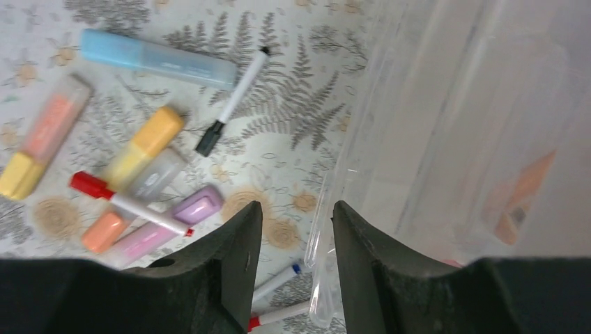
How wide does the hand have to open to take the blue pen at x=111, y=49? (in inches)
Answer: 0.9 in
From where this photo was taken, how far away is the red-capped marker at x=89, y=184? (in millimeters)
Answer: 241 mm
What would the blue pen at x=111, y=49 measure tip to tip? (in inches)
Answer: 4.6 in
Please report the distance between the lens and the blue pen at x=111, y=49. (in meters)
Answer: 0.227 m
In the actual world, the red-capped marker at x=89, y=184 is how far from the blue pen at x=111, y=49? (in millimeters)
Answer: 108 mm
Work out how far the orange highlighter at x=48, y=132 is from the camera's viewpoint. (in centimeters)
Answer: 24.1 cm
